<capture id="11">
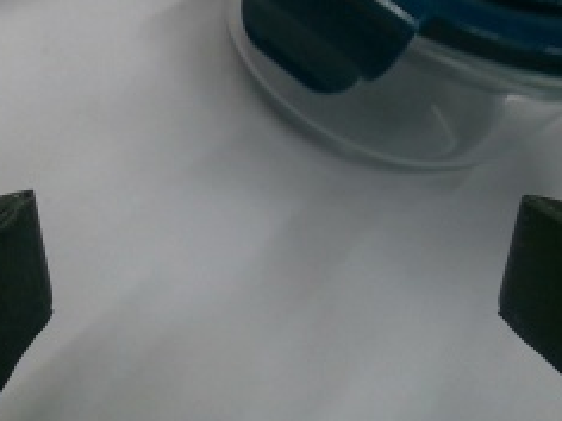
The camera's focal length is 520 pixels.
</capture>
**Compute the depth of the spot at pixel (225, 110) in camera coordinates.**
17.7cm

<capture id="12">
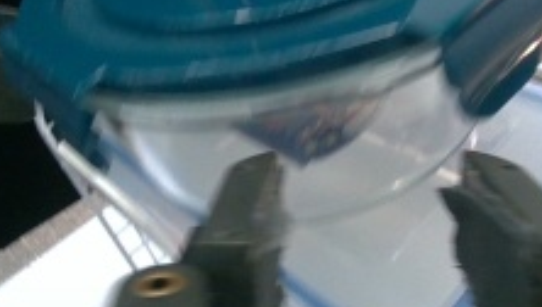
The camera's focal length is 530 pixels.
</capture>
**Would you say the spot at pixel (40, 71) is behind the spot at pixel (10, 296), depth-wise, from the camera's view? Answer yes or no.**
no

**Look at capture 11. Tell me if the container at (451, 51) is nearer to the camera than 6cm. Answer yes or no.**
no

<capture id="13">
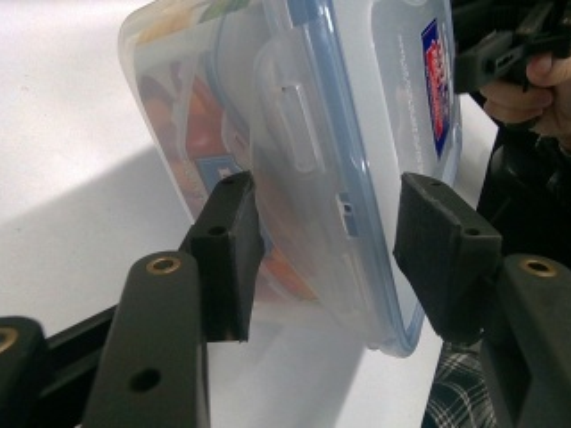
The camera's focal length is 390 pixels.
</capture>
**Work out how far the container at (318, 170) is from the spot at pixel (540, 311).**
6.2cm

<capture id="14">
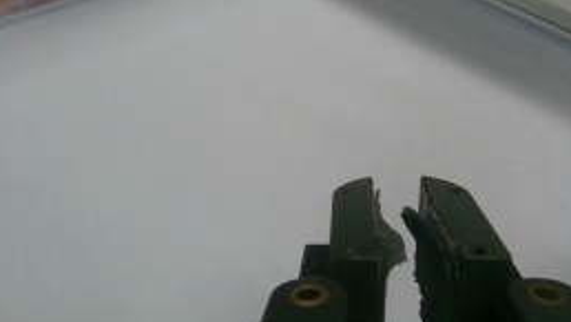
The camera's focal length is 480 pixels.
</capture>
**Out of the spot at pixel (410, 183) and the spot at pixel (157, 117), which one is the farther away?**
the spot at pixel (157, 117)

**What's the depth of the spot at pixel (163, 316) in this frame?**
17.9cm

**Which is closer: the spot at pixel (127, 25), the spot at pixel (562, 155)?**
the spot at pixel (562, 155)

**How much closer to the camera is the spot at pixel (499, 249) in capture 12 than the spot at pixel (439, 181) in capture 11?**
11.4cm

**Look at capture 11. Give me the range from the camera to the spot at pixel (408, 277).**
16.2cm

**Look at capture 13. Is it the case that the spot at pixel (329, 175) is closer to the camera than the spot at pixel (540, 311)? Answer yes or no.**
no

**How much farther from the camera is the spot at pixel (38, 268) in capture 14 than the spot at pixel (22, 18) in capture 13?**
3.6cm

